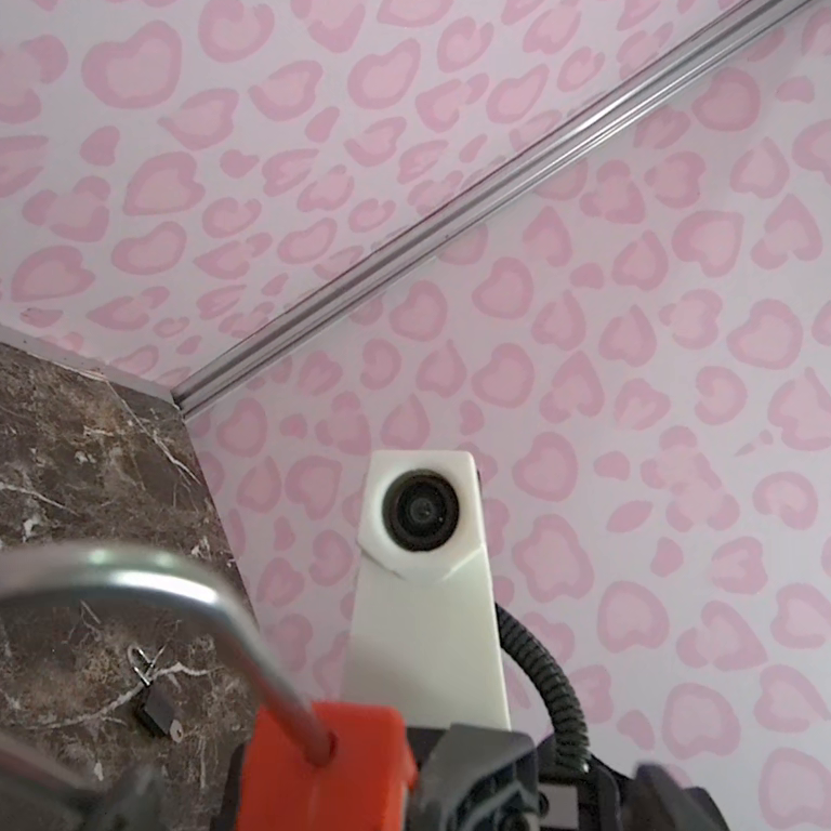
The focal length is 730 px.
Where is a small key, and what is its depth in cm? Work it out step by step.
Location: (152, 708)
Endpoints: (128, 651), (167, 738)
Size in the image = sqrt((167 - 128)**2 + (738 - 651)**2) = 95 px
Physical size ~ 7.1 cm
Distance from the camera = focal length * physical size / size in the image = 730 * 7.1 / 95 = 54.6 cm
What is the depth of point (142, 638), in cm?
60.6
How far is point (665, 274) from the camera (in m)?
0.809
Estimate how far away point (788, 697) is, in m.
0.704
